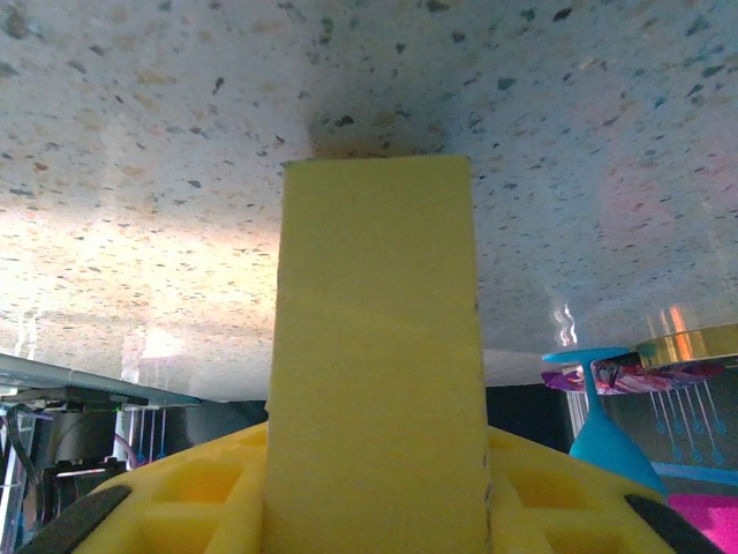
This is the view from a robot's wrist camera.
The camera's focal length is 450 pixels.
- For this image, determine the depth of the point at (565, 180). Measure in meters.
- The depth of the point at (565, 180) is 0.100 m.
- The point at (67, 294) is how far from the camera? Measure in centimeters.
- Relative to the camera, the point at (67, 294) sits at a depth of 15.6 cm.
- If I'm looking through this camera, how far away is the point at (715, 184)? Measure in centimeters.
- The range from the camera to the point at (715, 184) is 10.6 cm.
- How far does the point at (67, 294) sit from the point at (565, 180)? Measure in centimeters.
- A string stretched from the point at (565, 180) to the point at (67, 294) would measure 16.3 cm.
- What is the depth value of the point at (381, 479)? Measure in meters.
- The point at (381, 479) has a depth from the camera of 0.061 m.
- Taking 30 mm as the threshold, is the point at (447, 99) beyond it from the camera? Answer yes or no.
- yes
